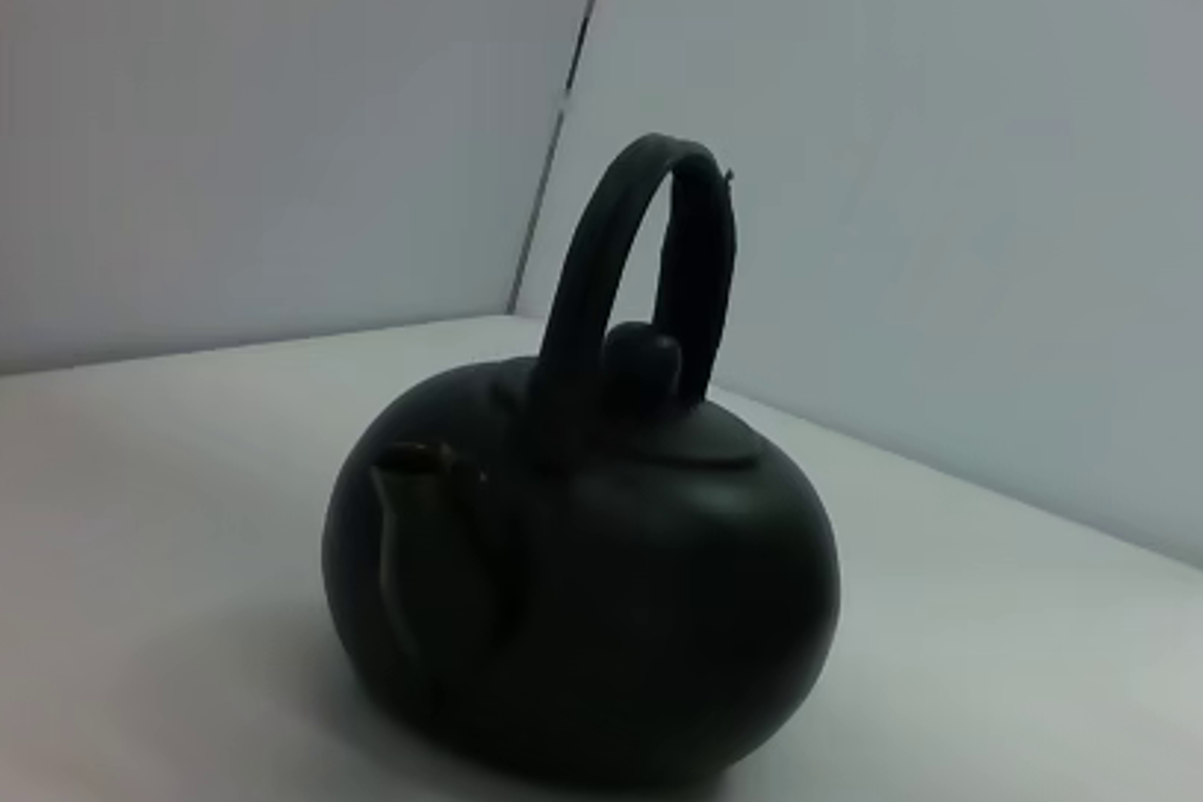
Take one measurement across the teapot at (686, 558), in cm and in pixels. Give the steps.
Actual span ~ 11.7 cm
Edge pixels: (474, 363), (815, 677)
Apparent span = sqrt((815 - 474)**2 + (677 - 363)**2) = 464 px
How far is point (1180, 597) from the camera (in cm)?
76.4
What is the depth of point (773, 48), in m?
0.863
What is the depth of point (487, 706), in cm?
41.7
